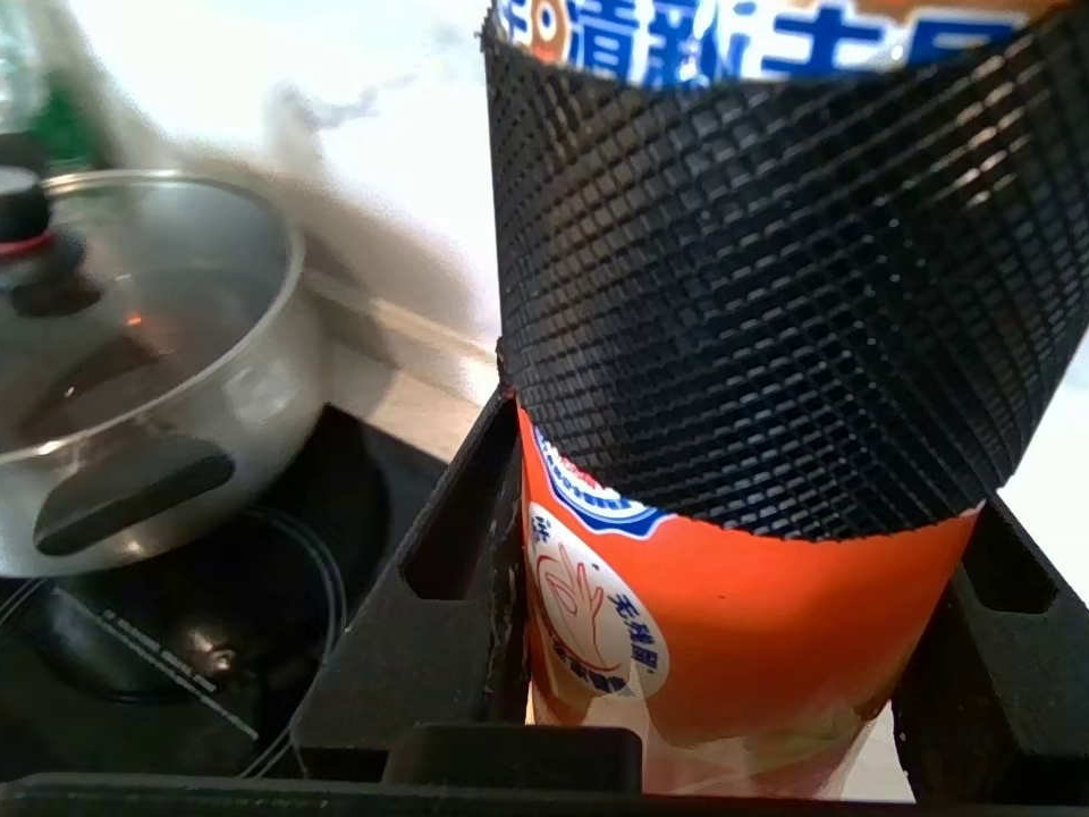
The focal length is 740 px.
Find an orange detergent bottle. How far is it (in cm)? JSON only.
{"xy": [724, 639], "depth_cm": 7.7}
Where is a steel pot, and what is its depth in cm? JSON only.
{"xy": [118, 364], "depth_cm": 45.9}
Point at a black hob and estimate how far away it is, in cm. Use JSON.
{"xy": [134, 667], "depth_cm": 38.5}
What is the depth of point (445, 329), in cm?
51.1
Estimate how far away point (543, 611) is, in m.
0.092
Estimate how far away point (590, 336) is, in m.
0.064
